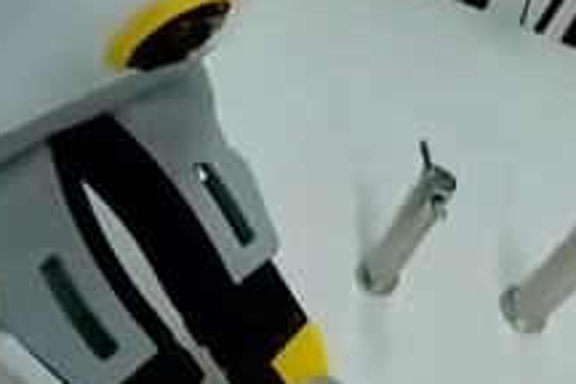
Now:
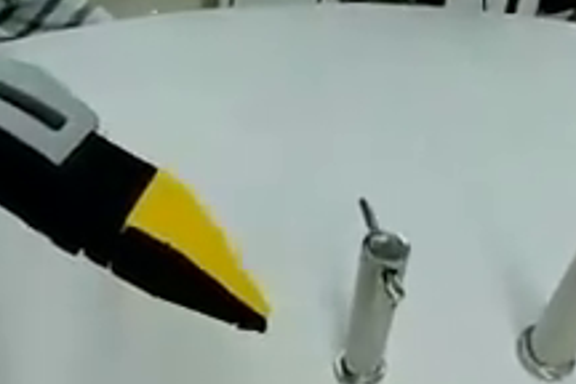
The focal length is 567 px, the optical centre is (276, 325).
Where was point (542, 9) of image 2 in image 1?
[567, 38]
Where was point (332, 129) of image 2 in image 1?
[380, 87]
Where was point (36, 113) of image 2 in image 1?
moved
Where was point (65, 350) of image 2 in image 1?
hidden
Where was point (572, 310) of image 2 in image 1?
[552, 279]
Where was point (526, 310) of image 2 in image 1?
[513, 274]
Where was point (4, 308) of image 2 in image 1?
hidden
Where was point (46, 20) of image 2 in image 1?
out of view
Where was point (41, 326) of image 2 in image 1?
hidden
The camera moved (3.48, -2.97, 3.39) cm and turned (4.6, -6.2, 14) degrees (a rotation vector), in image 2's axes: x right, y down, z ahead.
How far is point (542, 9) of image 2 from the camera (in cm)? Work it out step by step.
Match in image 1: (567, 38)
Lens distortion: too large to triangulate
Depth by eye ≈ 177.3 cm
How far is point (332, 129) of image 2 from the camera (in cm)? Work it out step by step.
Match in image 1: (380, 87)
Lens distortion: too large to triangulate
Depth by eye ≈ 29.6 cm
